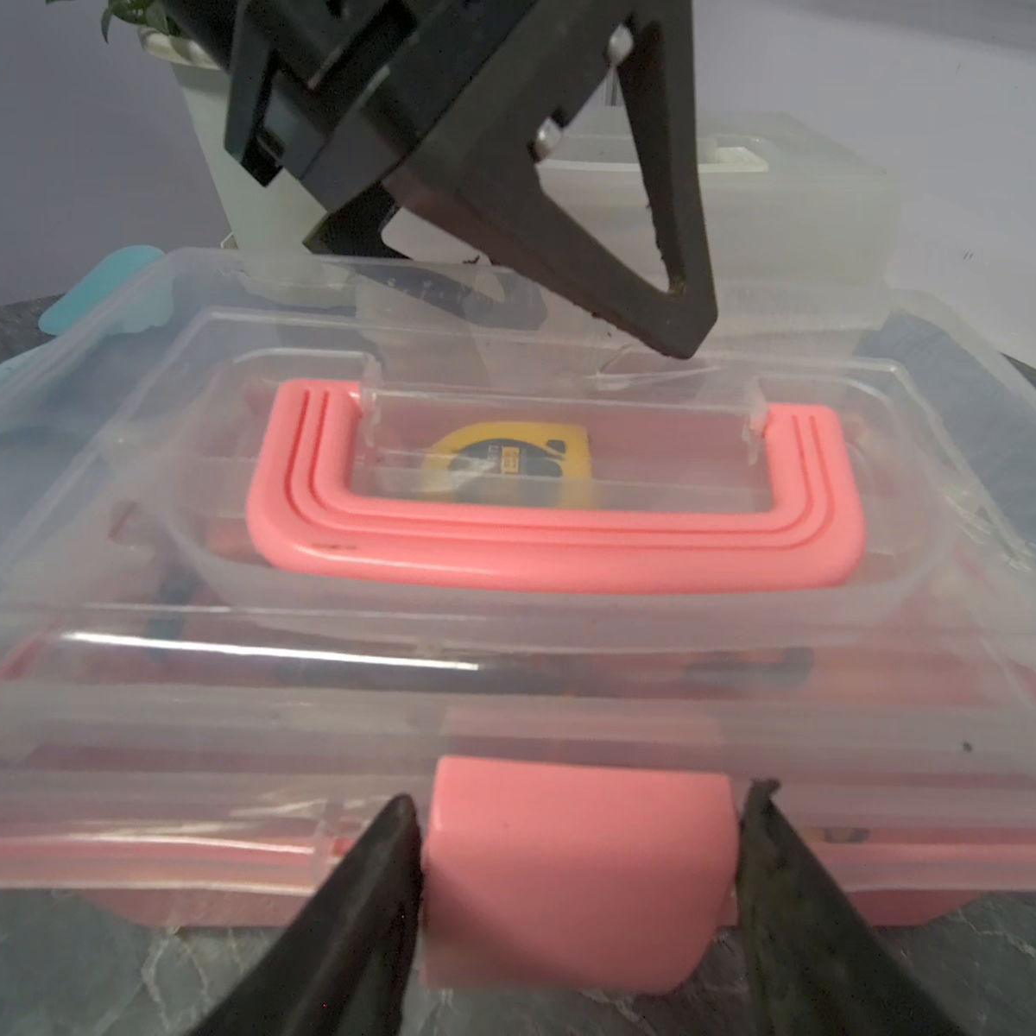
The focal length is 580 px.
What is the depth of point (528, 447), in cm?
13.9
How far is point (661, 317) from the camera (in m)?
0.13
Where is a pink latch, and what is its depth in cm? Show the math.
Position in the image: (578, 861)
Edge pixels: (425, 870), (733, 881)
Size in the image = sqrt((733 - 425)^2 + (881 - 870)^2) = 308 px
True size: about 4.4 cm
Distance = focal length * true size / size in the image = 580 * 4.4 / 308 = 8.3 cm
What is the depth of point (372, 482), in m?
0.12
